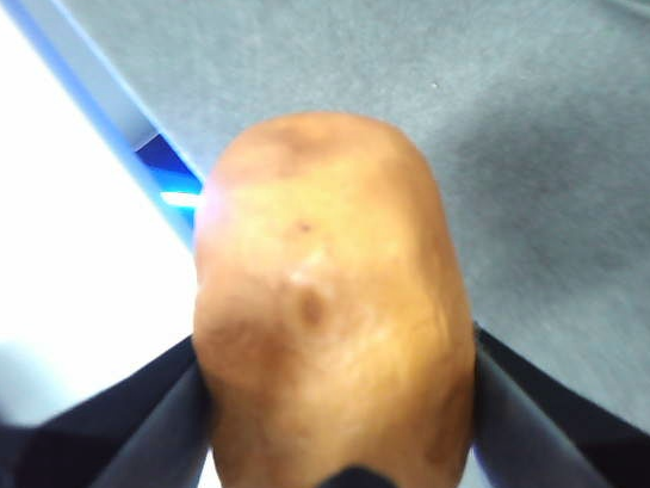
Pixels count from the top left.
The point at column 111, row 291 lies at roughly 260 mm from the camera.
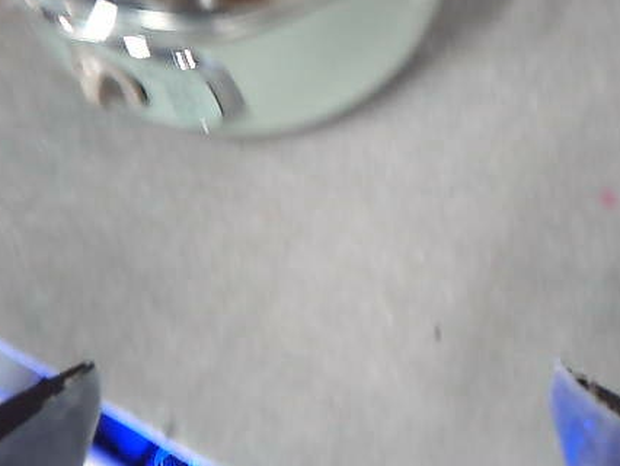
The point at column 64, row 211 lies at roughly 413 mm from the camera.
